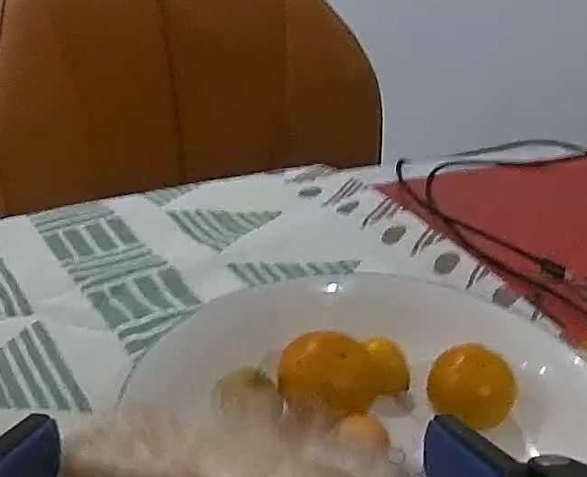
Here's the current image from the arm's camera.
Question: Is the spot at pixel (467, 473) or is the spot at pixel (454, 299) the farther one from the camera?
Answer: spot at pixel (454, 299)

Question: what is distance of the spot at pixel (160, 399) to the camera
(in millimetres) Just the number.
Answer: 251

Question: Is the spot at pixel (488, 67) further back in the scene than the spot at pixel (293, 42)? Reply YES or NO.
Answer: YES

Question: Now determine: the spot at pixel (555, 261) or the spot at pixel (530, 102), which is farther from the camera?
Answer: spot at pixel (530, 102)

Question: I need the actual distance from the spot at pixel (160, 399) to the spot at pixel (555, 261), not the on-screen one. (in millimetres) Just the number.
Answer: 311

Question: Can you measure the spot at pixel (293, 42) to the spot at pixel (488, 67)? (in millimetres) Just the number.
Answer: 397

